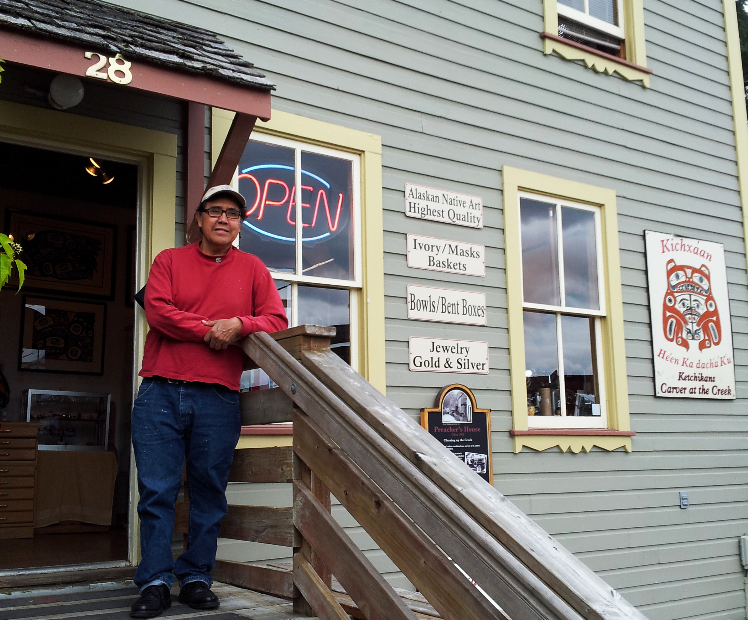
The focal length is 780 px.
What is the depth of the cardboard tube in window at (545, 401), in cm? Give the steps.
Edge pixels: (544, 387), (546, 415)
Physical size ≈ 21.2 cm
Size in pixels = √((546 − 544)² + (415 − 387)²) = 28 px
Distance = focal length × physical size ÷ size in pixels = 780 × 21.2 ÷ 28 = 590.6 cm
